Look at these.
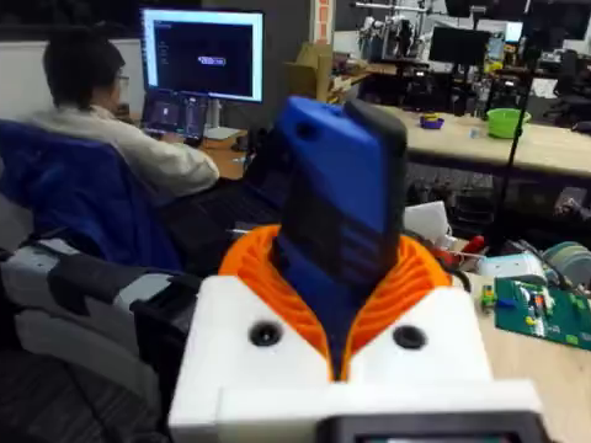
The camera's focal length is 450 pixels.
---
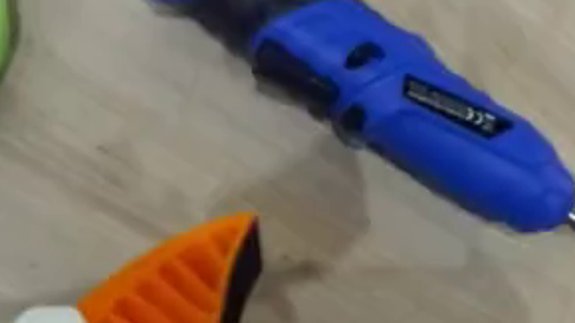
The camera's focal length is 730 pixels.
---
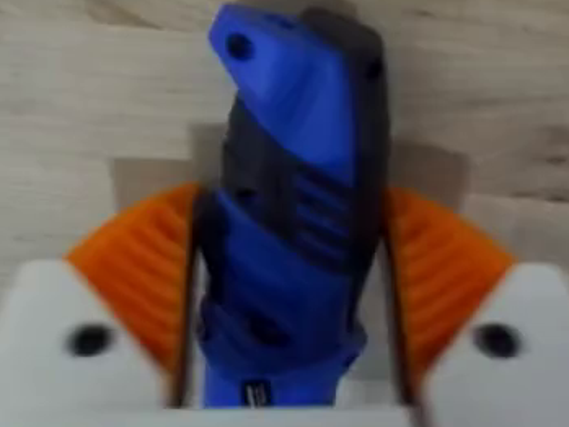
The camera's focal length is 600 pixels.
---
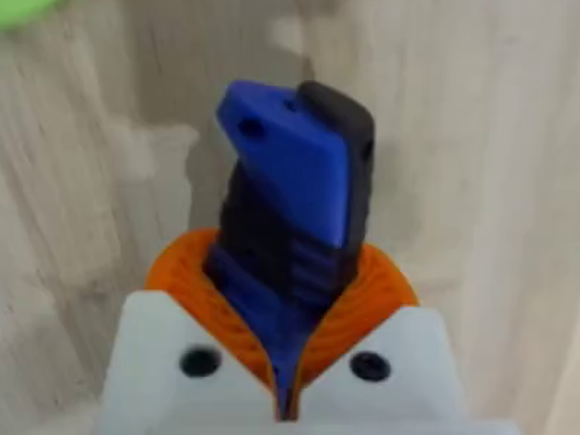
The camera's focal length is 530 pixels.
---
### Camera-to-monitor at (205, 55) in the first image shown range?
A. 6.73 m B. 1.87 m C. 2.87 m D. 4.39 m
B. 1.87 m

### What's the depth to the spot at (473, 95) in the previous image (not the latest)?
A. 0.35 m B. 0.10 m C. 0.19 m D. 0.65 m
C. 0.19 m

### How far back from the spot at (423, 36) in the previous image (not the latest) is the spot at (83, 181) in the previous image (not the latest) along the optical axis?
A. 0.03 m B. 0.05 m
A. 0.03 m

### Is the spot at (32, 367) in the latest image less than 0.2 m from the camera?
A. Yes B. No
B. No

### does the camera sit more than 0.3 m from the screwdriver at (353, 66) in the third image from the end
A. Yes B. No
B. No

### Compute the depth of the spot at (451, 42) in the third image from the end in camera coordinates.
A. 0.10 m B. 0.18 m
B. 0.18 m

